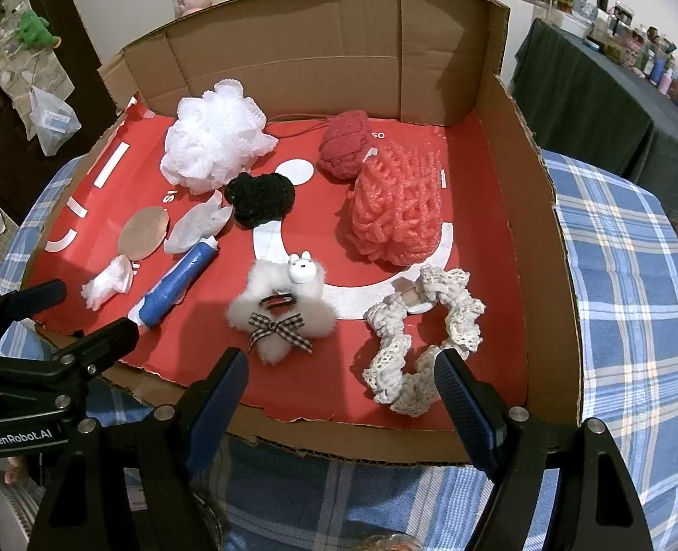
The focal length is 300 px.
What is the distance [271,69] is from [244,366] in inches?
9.77

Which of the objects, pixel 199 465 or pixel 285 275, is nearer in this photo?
pixel 199 465

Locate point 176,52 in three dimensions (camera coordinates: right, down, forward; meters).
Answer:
(-0.157, -0.215, 0.193)

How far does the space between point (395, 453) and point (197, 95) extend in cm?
33.9

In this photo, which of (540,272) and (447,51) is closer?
(540,272)

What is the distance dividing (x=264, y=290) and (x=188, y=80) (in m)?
0.241

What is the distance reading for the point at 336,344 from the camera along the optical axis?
6.33 inches

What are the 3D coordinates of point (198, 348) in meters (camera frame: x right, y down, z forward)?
(-0.086, 0.045, 0.164)

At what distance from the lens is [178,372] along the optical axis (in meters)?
0.155

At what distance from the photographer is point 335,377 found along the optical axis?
0.498 ft

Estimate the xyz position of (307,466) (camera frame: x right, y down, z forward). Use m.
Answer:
(-0.016, 0.098, 0.129)

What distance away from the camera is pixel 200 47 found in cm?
19.1

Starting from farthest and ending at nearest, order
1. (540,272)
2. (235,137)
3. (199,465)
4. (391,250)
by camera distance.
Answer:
(235,137) → (391,250) → (540,272) → (199,465)

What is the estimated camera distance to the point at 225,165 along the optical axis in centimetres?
19.5

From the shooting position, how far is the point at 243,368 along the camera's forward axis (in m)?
0.102

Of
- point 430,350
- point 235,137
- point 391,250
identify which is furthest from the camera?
point 235,137

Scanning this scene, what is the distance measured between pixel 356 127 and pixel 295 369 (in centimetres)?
17.5

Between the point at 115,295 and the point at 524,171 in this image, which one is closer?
the point at 524,171

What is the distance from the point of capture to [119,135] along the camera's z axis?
223 mm

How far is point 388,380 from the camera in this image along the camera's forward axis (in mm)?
130

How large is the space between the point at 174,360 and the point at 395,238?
150mm

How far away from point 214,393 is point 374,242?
111 mm

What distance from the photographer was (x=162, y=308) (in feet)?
0.539
